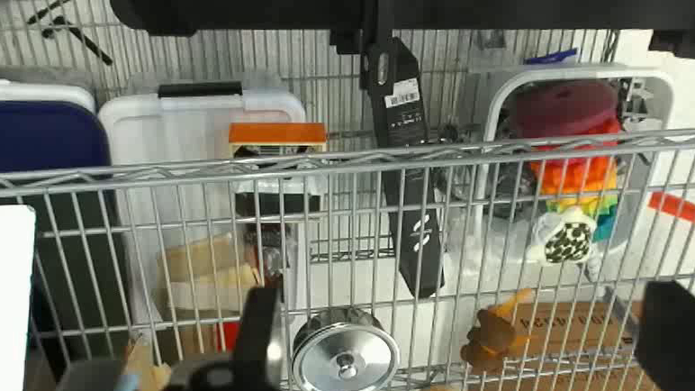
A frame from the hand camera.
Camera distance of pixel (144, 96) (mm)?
About 910 mm from the camera.
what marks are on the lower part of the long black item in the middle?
it has a few small white marks or symbols on the black surface.
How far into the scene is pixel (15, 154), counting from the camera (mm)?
895 mm, roughly.
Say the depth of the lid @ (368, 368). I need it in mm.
Approximately 618 mm.
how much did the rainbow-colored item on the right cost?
i can't tell its cost from the photo.
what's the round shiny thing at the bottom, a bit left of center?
a metal pot lid with a knob
